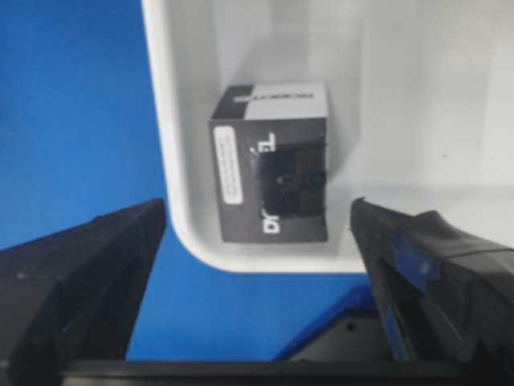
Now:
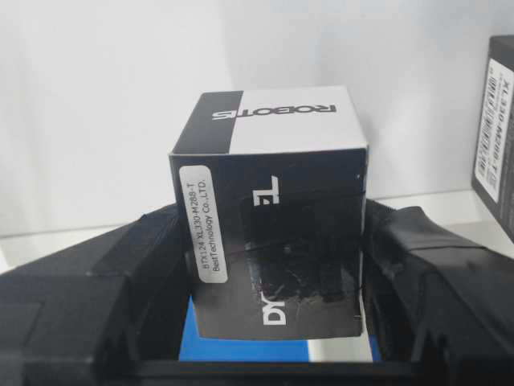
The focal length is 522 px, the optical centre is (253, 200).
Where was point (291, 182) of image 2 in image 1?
moved
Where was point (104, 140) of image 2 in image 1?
out of view
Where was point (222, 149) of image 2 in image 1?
moved
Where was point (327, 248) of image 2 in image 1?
moved
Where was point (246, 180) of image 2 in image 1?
moved
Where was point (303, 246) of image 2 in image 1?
moved
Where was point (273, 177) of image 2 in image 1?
moved
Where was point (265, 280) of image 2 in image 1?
moved
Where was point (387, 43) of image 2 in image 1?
out of view
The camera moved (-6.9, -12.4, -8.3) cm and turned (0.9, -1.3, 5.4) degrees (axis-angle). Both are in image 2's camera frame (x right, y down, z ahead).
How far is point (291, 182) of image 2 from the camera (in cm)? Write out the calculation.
Match in image 1: it moved, so can't triangulate
Depth by eye ≈ 12.2 cm
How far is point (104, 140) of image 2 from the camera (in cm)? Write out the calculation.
Match in image 1: out of view, so can't triangulate
Depth by eye ≈ 20.8 cm
